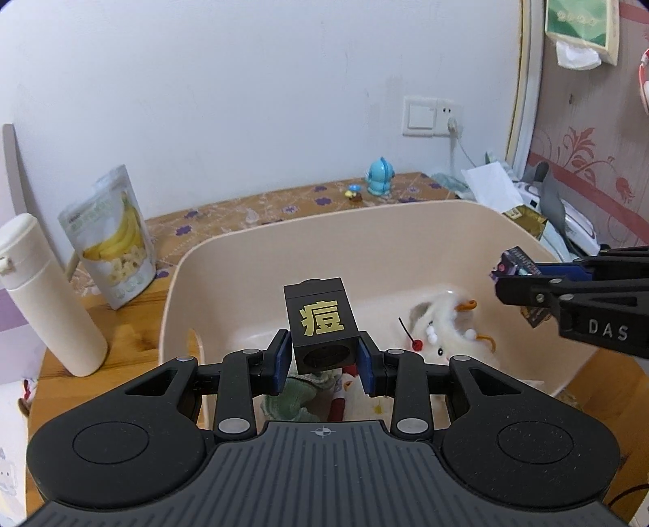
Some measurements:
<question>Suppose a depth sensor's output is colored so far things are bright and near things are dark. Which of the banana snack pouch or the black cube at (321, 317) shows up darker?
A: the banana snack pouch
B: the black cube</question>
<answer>B: the black cube</answer>
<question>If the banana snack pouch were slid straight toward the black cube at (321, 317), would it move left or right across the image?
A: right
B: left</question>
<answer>A: right</answer>
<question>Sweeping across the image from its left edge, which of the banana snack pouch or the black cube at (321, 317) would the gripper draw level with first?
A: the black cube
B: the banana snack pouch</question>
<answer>B: the banana snack pouch</answer>
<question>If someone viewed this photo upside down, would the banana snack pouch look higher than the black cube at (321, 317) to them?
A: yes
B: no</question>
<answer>B: no</answer>
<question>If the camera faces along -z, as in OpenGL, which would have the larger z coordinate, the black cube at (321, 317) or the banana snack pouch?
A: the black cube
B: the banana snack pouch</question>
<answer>A: the black cube</answer>
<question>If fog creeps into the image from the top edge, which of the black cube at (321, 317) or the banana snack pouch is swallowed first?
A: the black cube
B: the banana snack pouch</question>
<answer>B: the banana snack pouch</answer>
